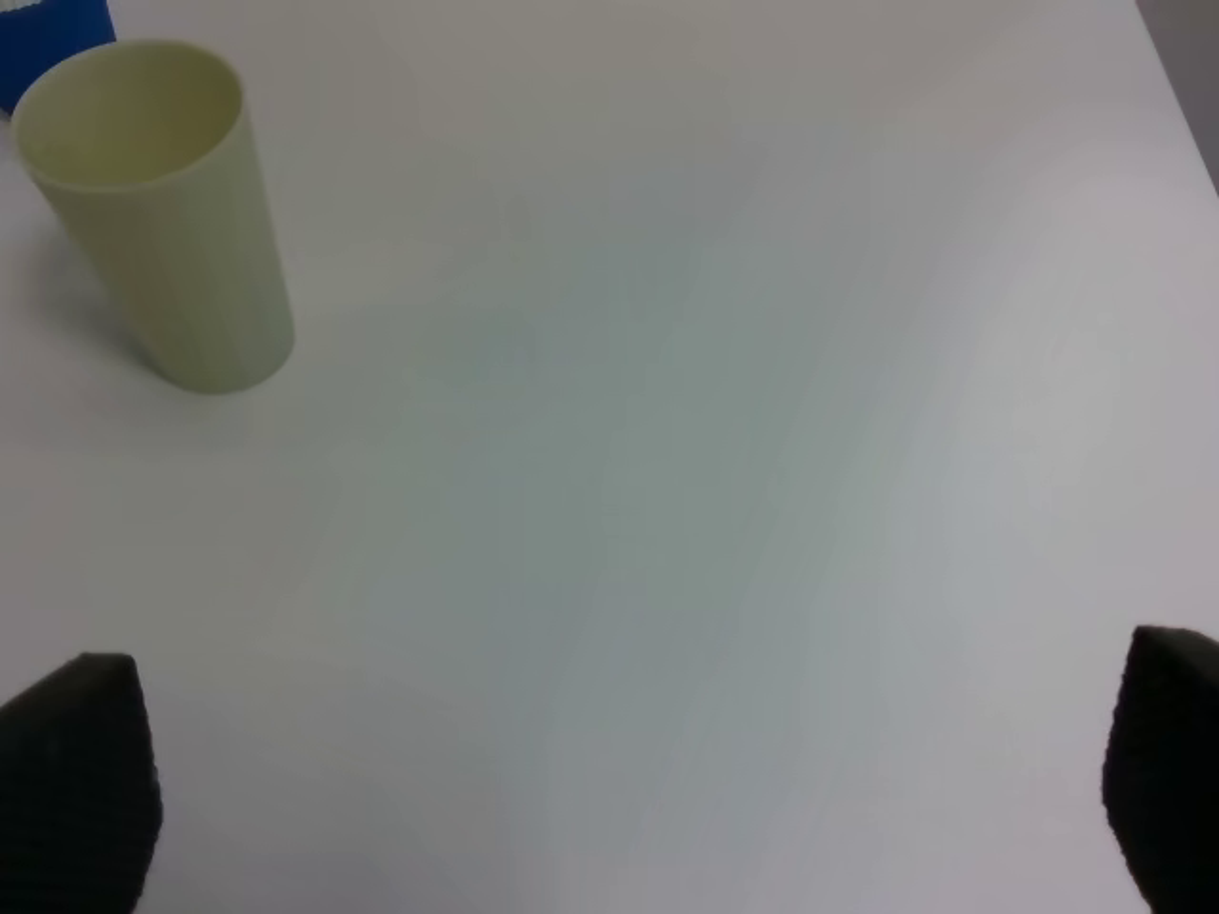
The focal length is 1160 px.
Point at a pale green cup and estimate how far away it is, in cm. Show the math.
Location: (134, 134)
Edge pixels: (113, 43), (187, 388)
Size in the image = sqrt((187 - 113)**2 + (388 - 43)**2) = 353 px
Actual size ~ 12.8 cm
Distance from the camera = focal length * actual size / size in the image = 1160 * 12.8 / 353 = 42.1 cm
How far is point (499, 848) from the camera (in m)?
0.353
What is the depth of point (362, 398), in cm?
45.9
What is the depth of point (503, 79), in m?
0.592
